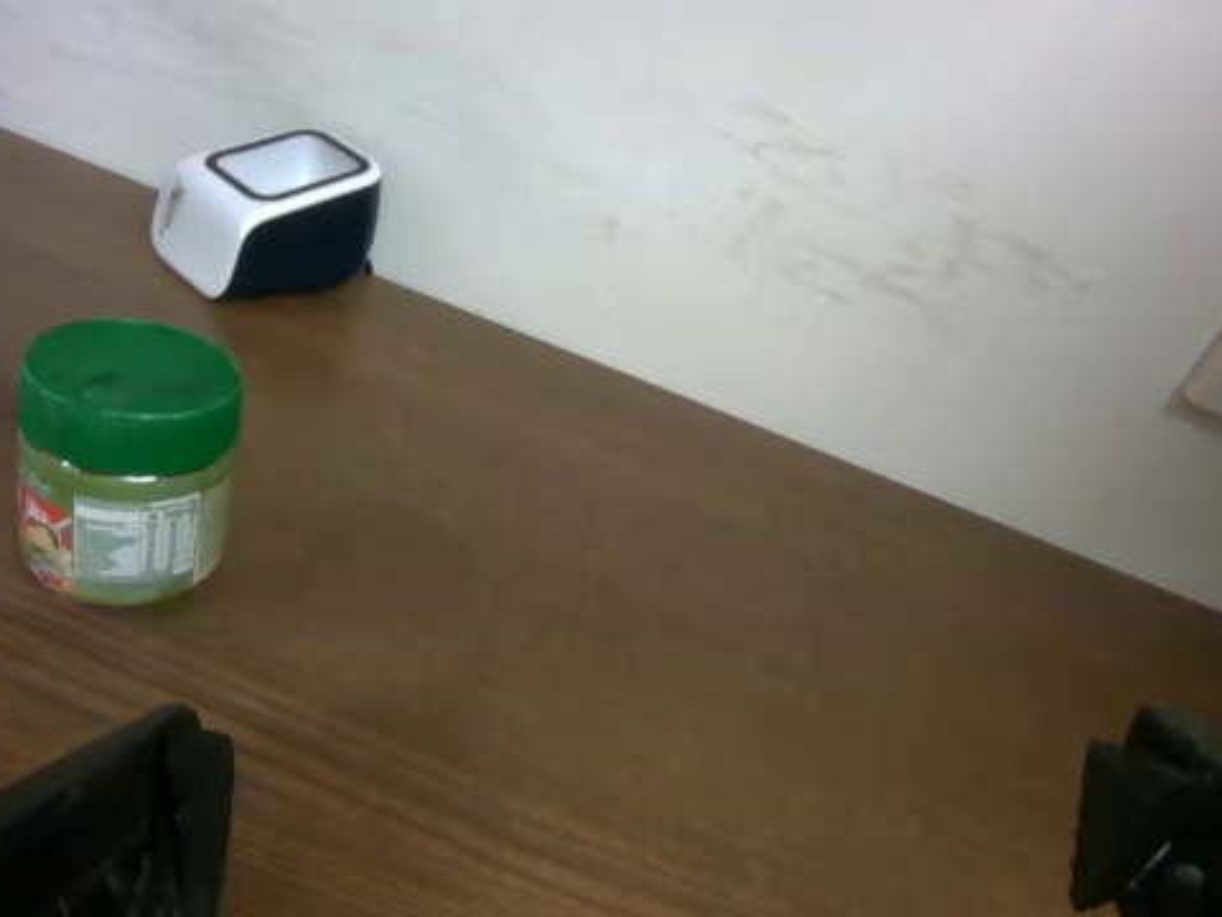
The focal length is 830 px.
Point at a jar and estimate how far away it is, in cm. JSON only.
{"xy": [131, 385], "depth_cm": 26.6}
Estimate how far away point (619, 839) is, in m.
0.287
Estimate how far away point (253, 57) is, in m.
0.576
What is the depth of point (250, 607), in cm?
31.7
